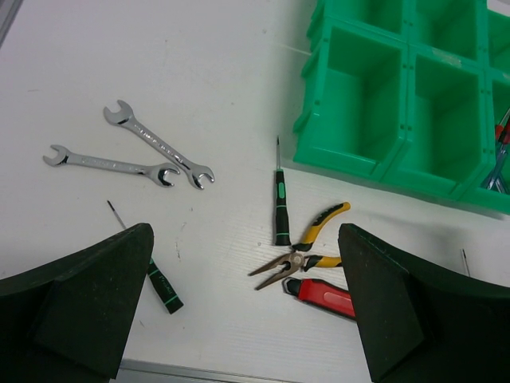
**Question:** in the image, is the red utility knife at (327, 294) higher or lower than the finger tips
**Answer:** Lower

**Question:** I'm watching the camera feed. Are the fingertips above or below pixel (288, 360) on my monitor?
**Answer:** Above

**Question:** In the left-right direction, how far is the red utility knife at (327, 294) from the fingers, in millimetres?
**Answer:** Right 88 mm

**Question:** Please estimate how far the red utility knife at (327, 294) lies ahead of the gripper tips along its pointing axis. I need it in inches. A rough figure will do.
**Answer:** 2 in

